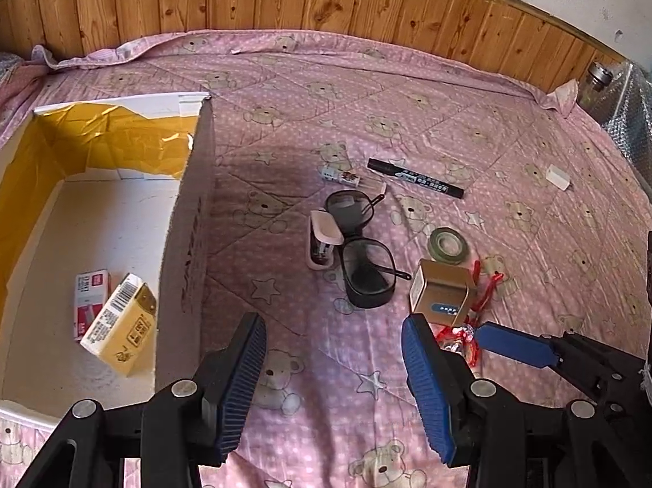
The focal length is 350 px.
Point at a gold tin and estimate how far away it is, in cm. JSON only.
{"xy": [441, 296], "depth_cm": 29.4}
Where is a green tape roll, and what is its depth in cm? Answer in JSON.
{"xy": [448, 240], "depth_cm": 39.3}
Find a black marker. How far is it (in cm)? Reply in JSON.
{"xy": [415, 179], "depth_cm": 44.1}
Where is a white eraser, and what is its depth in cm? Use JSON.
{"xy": [557, 177], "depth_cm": 50.8}
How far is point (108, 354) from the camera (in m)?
0.22
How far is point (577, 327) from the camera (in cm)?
34.7
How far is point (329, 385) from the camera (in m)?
0.28
